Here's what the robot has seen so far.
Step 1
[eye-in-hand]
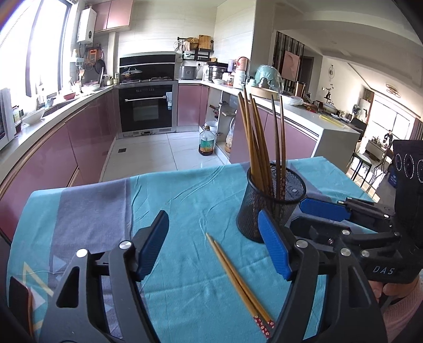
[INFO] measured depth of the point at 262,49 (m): 1.41
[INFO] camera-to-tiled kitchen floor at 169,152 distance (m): 1.88
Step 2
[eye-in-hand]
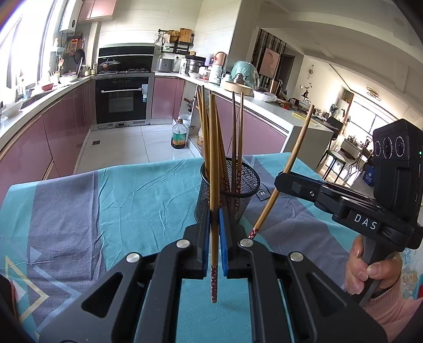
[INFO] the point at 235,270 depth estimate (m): 0.07
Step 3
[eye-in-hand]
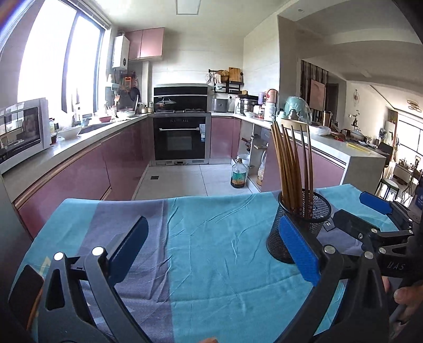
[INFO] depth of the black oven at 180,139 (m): 2.36
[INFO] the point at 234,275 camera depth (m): 0.21
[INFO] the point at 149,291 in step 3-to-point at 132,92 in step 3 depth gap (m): 2.08
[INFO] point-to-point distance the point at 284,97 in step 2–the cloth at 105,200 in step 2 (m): 2.91
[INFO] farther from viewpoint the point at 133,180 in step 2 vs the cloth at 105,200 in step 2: point at 133,180 in step 2
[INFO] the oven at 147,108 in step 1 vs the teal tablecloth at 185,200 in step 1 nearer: teal tablecloth
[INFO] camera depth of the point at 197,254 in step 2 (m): 0.07
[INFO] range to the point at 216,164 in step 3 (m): 2.59
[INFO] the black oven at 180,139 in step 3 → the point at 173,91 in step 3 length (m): 0.87
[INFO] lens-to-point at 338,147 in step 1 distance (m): 0.75
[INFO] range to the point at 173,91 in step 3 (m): 2.41
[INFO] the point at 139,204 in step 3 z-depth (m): 0.35
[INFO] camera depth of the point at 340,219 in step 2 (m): 0.09
